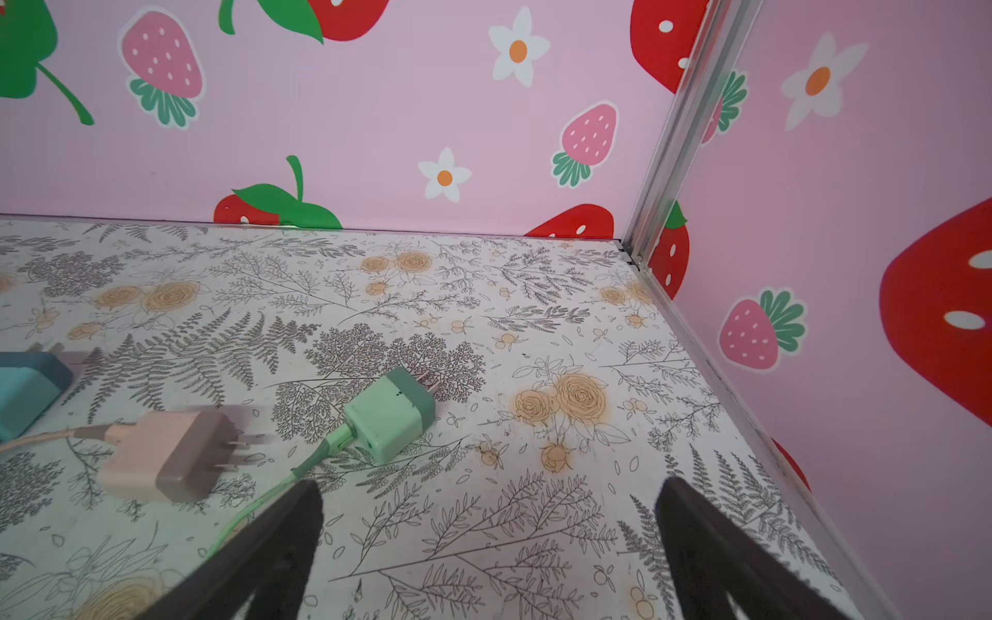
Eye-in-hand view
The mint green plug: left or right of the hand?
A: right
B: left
B

